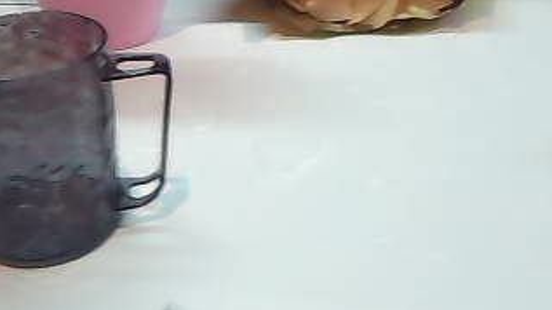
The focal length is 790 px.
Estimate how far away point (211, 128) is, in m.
0.470
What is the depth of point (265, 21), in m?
0.608
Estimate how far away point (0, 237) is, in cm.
36.1
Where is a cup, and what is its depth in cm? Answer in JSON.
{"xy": [23, 80], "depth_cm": 32.2}
